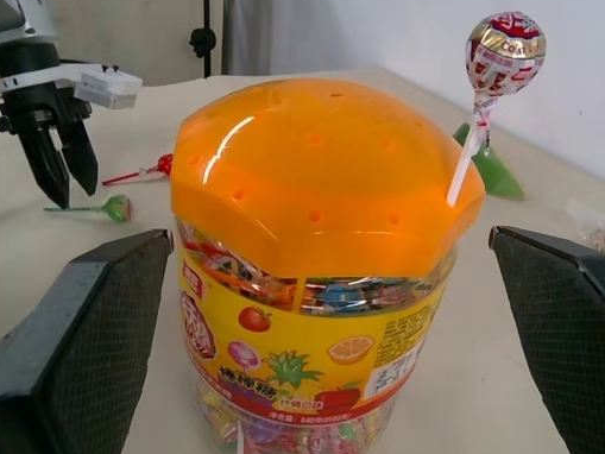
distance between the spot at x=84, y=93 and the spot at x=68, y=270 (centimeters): 35.7
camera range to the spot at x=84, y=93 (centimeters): 38.1
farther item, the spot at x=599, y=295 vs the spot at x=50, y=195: spot at x=50, y=195
